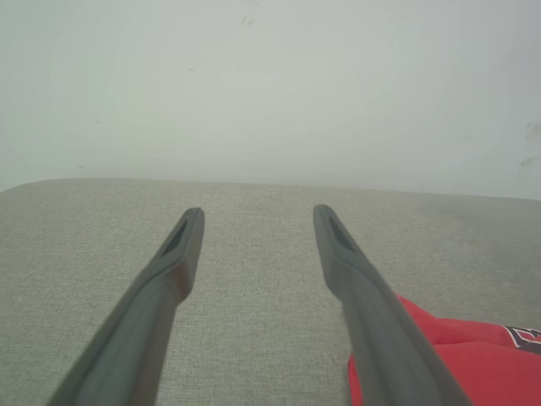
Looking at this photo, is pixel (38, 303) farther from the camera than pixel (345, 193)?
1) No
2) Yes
1

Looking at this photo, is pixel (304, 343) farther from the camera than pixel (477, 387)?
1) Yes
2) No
1

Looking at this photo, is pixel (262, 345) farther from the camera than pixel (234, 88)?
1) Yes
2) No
2

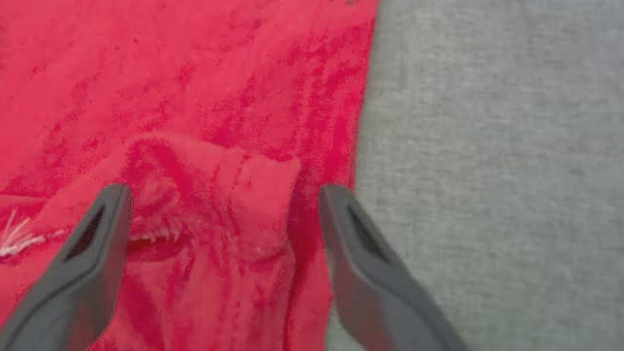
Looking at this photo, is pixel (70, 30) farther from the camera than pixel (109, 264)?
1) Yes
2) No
1

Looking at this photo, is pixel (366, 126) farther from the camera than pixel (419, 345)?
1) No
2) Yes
2

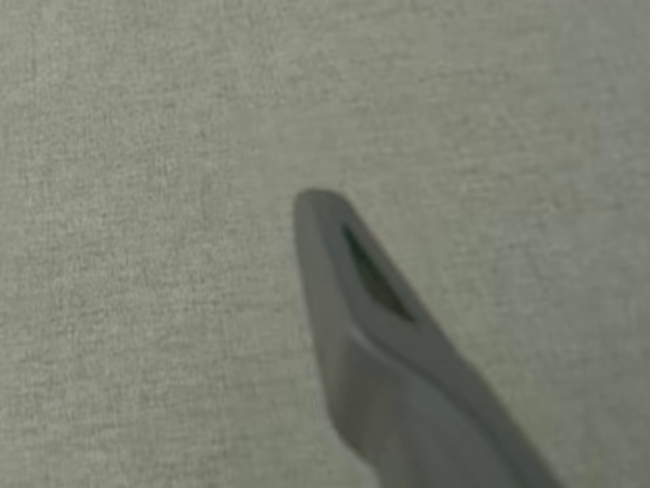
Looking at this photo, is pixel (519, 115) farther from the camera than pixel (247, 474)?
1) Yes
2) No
1

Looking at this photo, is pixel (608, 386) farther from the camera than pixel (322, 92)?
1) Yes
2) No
2

